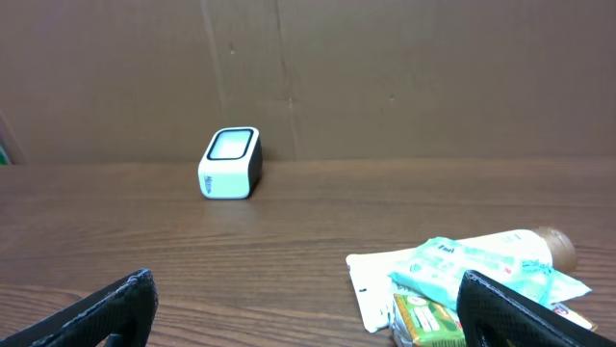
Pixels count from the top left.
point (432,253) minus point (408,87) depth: -28.6 cm
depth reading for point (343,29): 55.0 cm
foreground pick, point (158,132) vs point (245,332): point (245,332)
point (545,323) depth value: 6.3 cm
